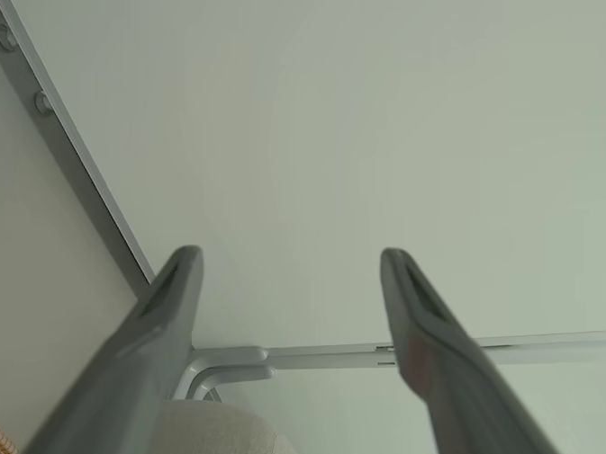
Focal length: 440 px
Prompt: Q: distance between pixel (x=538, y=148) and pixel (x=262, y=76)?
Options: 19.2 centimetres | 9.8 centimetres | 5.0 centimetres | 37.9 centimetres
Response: 37.9 centimetres

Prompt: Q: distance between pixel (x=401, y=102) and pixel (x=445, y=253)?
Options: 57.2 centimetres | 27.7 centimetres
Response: 27.7 centimetres

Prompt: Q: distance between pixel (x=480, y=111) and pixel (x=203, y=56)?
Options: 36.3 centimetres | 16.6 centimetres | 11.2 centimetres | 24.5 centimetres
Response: 36.3 centimetres

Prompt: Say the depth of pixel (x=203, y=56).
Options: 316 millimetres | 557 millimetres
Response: 557 millimetres

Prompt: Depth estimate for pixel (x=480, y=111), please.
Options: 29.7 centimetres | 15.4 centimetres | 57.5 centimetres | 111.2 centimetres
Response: 57.5 centimetres

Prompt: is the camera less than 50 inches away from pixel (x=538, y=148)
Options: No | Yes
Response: Yes

